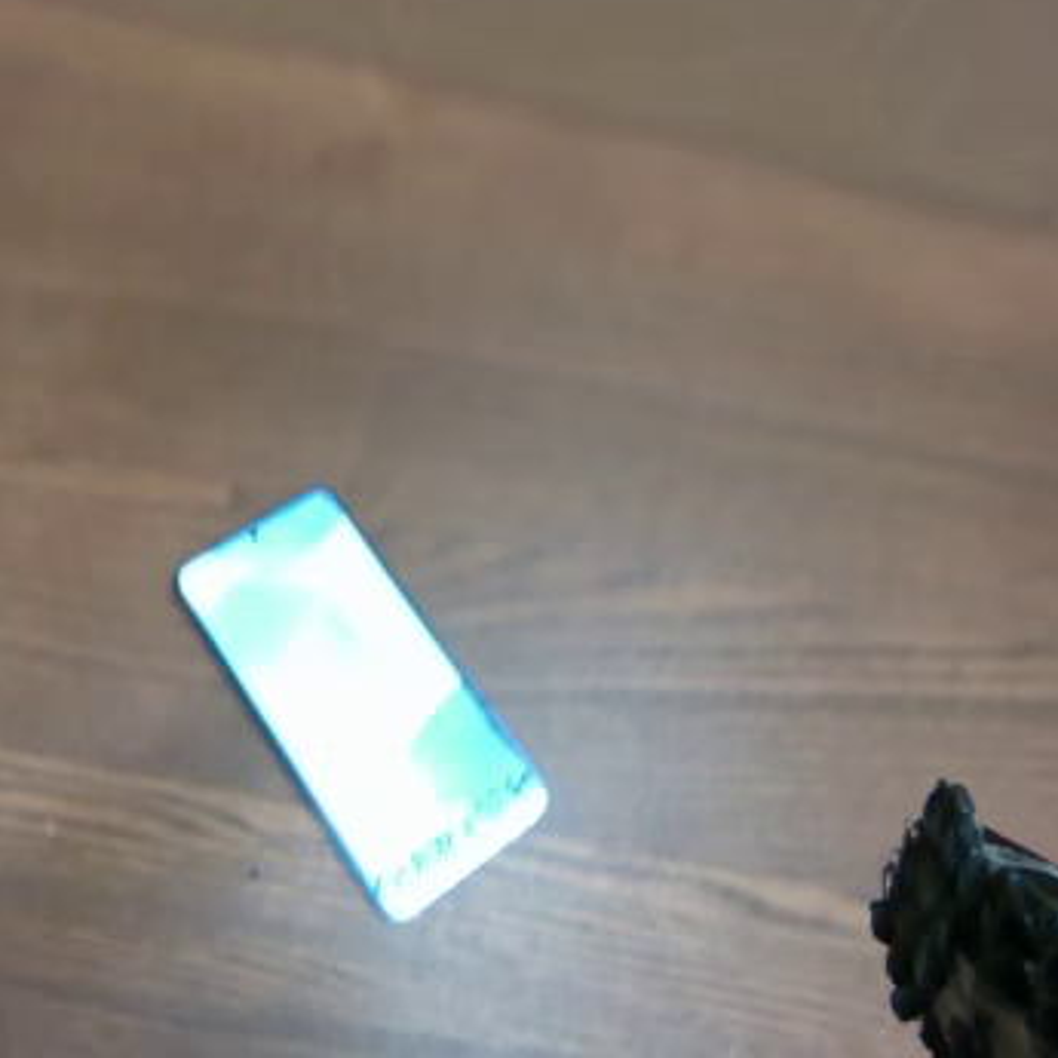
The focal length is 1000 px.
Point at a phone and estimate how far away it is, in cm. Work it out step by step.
Pixel: (418, 777)
Opposite edges: (257, 521), (474, 867)
Apparent size = sqrt((474 - 257)^2 + (867 - 521)^2) = 408 px
Real size: about 15.8 cm
Distance = focal length * real size / apparent size = 1000 * 15.8 / 408 = 38.7 cm
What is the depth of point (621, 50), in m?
0.505
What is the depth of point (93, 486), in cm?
41.2
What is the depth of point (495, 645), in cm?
41.1
